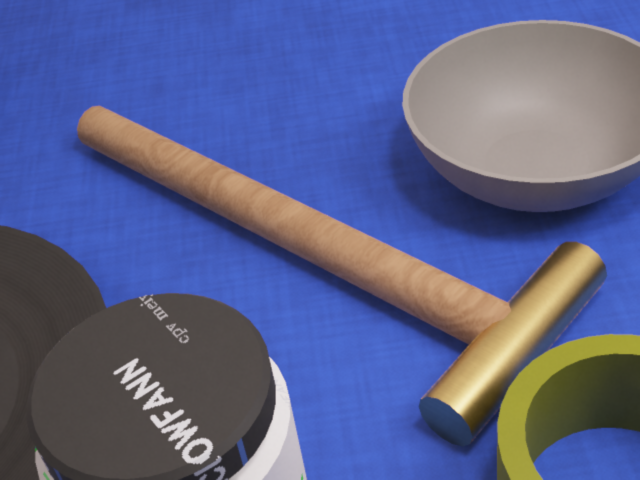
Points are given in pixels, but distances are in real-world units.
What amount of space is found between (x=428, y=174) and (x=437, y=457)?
7.20 inches

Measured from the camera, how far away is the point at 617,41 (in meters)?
0.54

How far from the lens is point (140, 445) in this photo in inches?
10.57

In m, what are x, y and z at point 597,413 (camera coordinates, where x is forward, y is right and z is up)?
(0.414, 0.114, -0.071)

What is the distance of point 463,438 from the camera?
41.5cm

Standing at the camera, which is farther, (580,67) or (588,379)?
(580,67)

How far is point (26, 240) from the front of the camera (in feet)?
1.71

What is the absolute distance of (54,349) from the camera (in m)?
0.30

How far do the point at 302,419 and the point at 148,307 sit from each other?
0.507 feet

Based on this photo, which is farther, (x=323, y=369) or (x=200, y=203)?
(x=200, y=203)

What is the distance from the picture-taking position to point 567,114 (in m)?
0.56

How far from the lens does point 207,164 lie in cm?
53.9

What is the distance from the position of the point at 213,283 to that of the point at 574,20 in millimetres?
303

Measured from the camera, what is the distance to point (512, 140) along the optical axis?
558mm

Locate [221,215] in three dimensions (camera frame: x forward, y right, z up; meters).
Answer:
(0.534, -0.052, 0.013)

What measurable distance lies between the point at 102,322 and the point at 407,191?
270 millimetres

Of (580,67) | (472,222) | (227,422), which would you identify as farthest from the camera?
(580,67)
